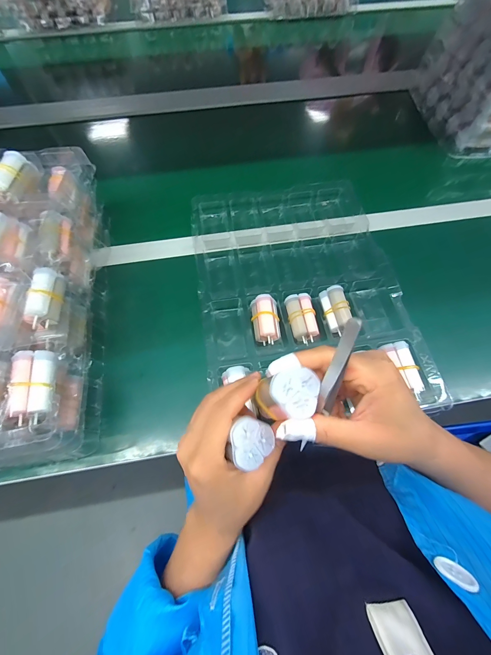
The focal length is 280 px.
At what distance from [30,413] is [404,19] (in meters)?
1.705

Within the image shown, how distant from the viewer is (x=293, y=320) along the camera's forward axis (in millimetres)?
374

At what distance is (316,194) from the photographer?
0.486 meters

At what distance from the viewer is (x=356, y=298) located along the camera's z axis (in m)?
0.418

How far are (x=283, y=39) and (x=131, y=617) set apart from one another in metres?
1.359

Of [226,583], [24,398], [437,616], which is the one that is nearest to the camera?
[437,616]

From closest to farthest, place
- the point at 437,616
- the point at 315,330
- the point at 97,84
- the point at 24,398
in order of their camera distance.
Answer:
the point at 437,616
the point at 24,398
the point at 315,330
the point at 97,84

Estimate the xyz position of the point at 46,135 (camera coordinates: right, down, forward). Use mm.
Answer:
(-706, -680, 980)

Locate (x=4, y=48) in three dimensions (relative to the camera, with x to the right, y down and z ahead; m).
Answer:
(-0.709, -0.821, 0.812)

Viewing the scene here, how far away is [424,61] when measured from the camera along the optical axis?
0.607 m

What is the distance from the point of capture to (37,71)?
876 mm

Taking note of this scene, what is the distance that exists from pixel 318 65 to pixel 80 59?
1.028 metres

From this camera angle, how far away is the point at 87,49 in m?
0.854

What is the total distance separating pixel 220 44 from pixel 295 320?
107.4 cm

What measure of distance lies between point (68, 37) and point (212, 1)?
443mm

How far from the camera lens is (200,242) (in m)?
0.443

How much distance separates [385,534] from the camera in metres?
0.191

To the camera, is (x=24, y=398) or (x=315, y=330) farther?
(x=315, y=330)

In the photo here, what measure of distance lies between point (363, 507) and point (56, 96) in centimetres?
143.1

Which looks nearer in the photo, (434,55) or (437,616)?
(437,616)

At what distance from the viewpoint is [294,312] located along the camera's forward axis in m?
0.377

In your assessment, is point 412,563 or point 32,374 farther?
point 32,374

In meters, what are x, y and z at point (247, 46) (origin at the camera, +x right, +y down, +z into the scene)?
(0.010, -1.176, 1.155)
